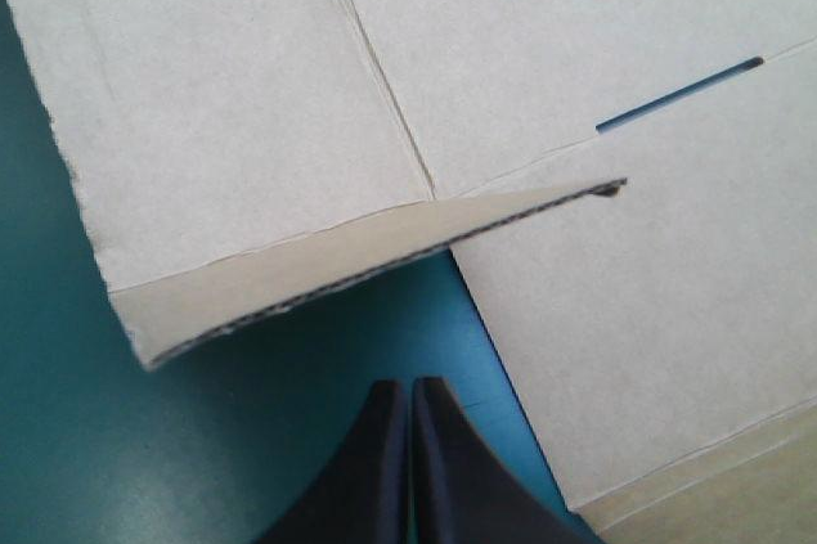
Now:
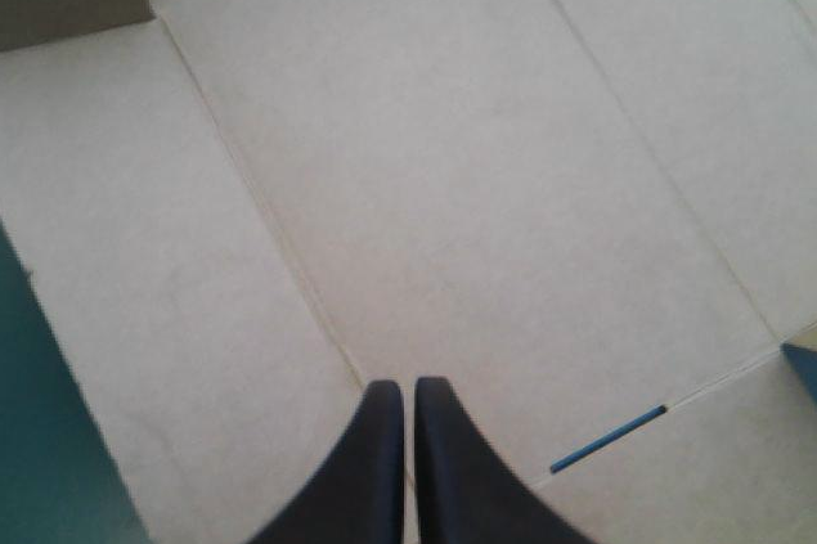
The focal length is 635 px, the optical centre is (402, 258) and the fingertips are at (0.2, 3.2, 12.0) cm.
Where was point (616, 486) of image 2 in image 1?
[687, 152]
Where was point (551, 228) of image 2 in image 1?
out of view
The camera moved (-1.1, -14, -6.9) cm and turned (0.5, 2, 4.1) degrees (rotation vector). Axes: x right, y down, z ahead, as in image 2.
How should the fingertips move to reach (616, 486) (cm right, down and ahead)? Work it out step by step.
In image 1: (687, 152)
Lens distortion: small
Corrected for the turn = (687, 152) rotated by (-0.5, -2, -4.1) degrees = (652, 140)
Shift in y = 140 - 486 = -346 px
Pixels from centre = 140 - 258 = -118 px
Depth = (focal length × move down - pixels from centre × move ahead) / shift = (635 × (-14) - (-118) × (-6.9)) / (-346) = (-8890 - 814.2) / (-346) = -9704.2 / (-346) = 28.0 cm
Right of the camera = (x - centre x) × depth / focal length = (616 - 402) × 28.0 / 635 = 9.4 cm
Down from the camera = (y - centre y) × depth / focal length = (486 - 258) × 28.0 / 635 = 10.1 cm
Offset = (right, down, depth) - fingertips = (9.4, 10.1, 28.0) - (0.2, 3.2, 12.0) = (9.2, 6.9, 16.0) cm
Between the fingers? no
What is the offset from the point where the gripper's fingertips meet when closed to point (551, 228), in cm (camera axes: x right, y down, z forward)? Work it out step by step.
In image 1: out of view, so can't triangulate
Estimated depth ≈ 30.3 cm
Right of the camera = (x - centre x) × depth / focal length = (551 - 402) × 30.3 / 635 = 7.1 cm
Down from the camera = (y - centre y) × depth / focal length = (228 - 258) × 30.3 / 635 = -1.4 cm
Offset = (right, down, depth) - fingertips = (7.1, -1.4, 30.3) - (0.2, 3.2, 12.0) = (6.9, -4.6, 18.3) cm
Between the fingers? no
